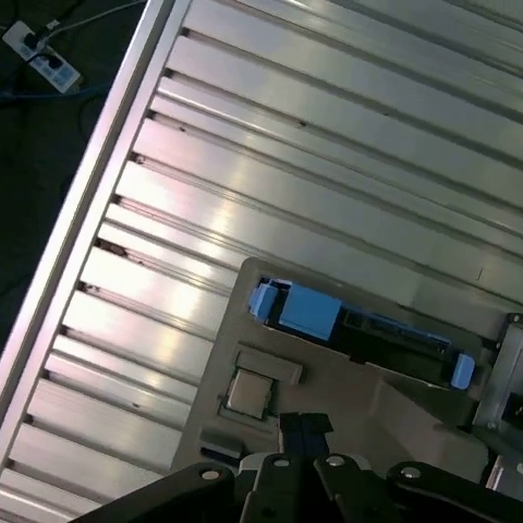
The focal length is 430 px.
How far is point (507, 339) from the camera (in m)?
0.36
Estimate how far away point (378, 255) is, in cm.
37.7
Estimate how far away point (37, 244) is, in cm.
119.3
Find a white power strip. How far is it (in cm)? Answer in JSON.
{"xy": [63, 76], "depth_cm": 118.8}
